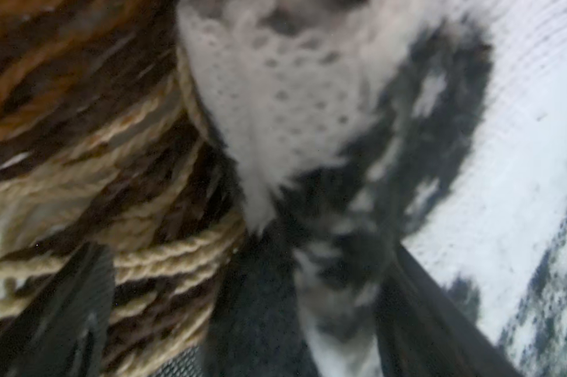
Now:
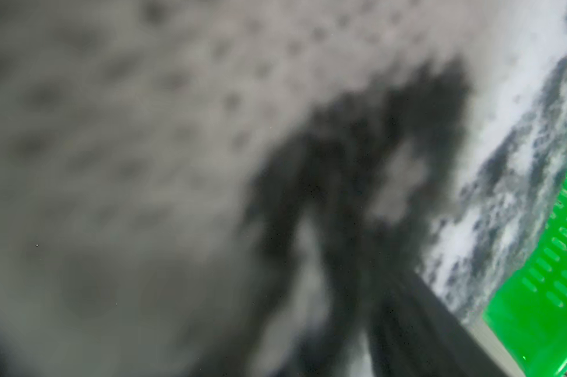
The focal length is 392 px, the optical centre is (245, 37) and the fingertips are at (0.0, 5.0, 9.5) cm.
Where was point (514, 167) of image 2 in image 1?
[557, 272]
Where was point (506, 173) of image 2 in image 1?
[550, 278]
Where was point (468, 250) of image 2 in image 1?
[531, 338]
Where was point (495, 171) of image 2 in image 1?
[540, 283]
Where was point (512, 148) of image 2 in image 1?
[550, 261]
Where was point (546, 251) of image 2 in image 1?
out of view
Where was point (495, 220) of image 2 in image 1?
[550, 312]
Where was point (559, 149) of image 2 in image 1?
out of view
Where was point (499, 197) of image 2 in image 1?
[548, 296]
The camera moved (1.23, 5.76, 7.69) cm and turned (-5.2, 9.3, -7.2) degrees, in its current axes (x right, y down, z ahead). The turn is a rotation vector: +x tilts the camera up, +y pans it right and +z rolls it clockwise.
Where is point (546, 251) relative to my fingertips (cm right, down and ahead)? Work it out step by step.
Match in image 1: out of view, so can't triangulate
Depth by eye ~ 22.7 cm
Right of the camera ~ 17.6 cm
Down from the camera ~ 11.7 cm
From the fingertips = (right, down, depth) - fingertips = (17.6, 11.7, 22.7) - (0.0, 5.0, 9.5) = (17.6, 6.7, 13.2) cm
If I closed now, would that point be between the fingertips? no
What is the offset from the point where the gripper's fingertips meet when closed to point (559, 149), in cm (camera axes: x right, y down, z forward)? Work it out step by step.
Match in image 1: out of view, so can't triangulate
Depth by eye ~ 16.3 cm
Right of the camera ~ 13.1 cm
Down from the camera ~ 4.4 cm
From the fingertips = (right, down, depth) - fingertips = (13.1, 4.4, 16.3) - (0.0, 5.0, 9.5) = (13.1, -0.6, 6.8) cm
If I closed now, would that point be between the fingertips? no
